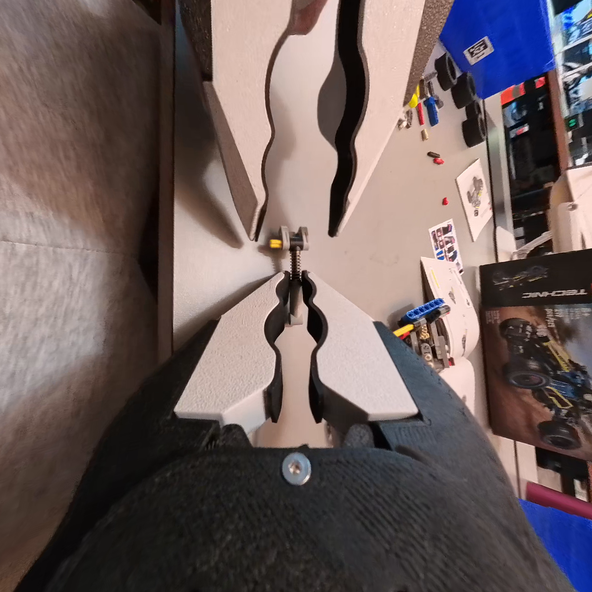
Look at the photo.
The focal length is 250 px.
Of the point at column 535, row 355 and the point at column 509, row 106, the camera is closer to the point at column 535, row 355.
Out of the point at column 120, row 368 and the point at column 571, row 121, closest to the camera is the point at column 120, row 368.
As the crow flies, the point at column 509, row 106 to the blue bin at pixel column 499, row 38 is 363.1 cm.
